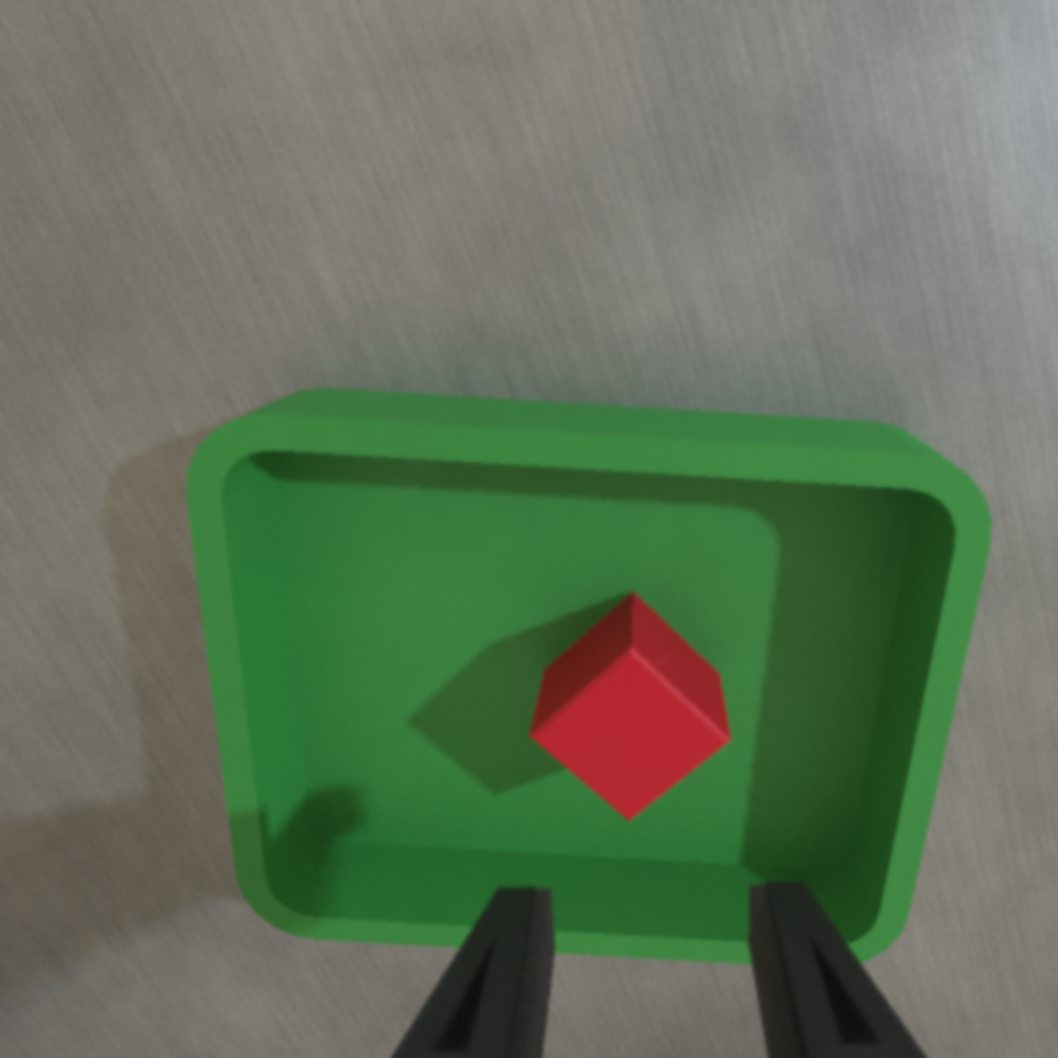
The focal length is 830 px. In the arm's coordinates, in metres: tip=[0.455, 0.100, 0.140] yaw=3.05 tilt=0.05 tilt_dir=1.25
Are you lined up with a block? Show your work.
Block: at (630, 707)
Spot straight below the gripper: (648, 734)
Offset right in the image ~ -0.003 m
Offset up in the image ~ 0.005 m
Image right, in the arm's axes = (cos(yaw), sin(yaw)) = (cos(3.05), sin(3.05)) = (-0.996, 0.091)
Image up, in the arm's axes = (-sin(yaw), cos(yaw)) = (-0.091, -0.996)
Move = offset right * image right + offset up * image up = -0.003 * (-0.996, 0.091) + 0.005 * (-0.091, -0.996) = (0.003, -0.005) m
Target = tip + move = (0.455, 0.100) + (0.003, -0.005) = (0.458, 0.095) m
Length of the move = sqrt(0.003**2 + (-0.005)**2) = 0.006 m
Lined up (within 0.02 m)? 0.006 < 0.02, so yes
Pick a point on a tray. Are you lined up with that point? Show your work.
Tray: at (497, 574)
Spot straight below the gripper: (648, 734)
Offset right in the image ~ -0.030 m
Offset up in the image ~ 0.020 m
Image right, in the arm's axes = (cos(yaw), sin(yaw)) = (cos(3.05), sin(3.05)) = (-0.996, 0.091)
Image up, in the arm's axes = (-sin(yaw), cos(yaw)) = (-0.091, -0.996)
Move = offset right * image right + offset up * image up = -0.030 * (-0.996, 0.091) + 0.020 * (-0.091, -0.996) = (0.028, -0.023) m
Target = tip + move = (0.455, 0.100) + (0.028, -0.023) = (0.483, 0.077) m
Length of the move = sqrt(0.028**2 + (-0.023)**2) = 0.036 m
Lined up (within 0.02 m)? 0.036 >= 0.02, so no
